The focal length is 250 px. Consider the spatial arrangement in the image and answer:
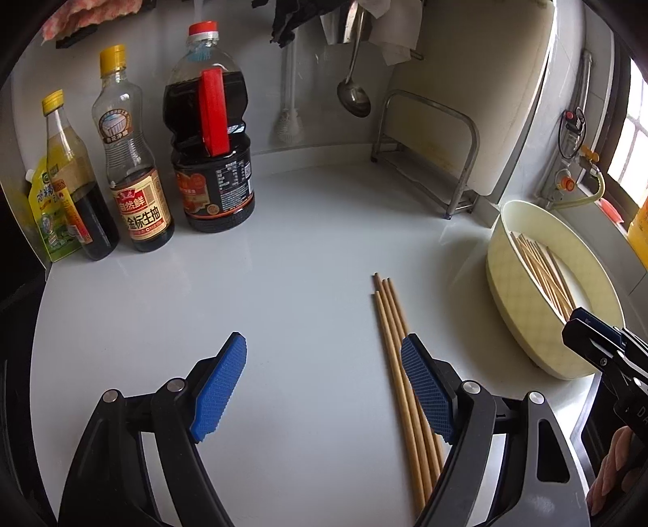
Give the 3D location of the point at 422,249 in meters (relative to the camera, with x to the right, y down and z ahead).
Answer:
(0.130, -0.029, 0.310)

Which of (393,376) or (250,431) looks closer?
(250,431)

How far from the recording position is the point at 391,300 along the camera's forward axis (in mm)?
246

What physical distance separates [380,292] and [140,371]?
254 millimetres

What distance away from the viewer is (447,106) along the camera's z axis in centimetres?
28.8

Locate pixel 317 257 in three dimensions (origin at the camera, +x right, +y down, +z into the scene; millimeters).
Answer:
(-8, -15, 282)

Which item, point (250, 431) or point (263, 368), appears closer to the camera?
point (250, 431)

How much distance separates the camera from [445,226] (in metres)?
0.353

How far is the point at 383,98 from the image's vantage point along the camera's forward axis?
0.392 meters

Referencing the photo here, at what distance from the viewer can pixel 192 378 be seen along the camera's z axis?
7.6 centimetres

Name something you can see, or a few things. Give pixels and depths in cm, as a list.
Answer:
- shiny metal ladle [353, 97]: 31.3 cm
- counter [284, 260]: 27.6 cm

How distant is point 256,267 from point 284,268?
1.24 inches

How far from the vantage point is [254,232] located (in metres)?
0.303

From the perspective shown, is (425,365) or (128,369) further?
(128,369)

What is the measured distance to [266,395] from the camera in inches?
6.99

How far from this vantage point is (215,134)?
20.9 cm

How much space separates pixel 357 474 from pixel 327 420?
5.2cm

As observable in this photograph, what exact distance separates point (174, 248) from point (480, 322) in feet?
1.246
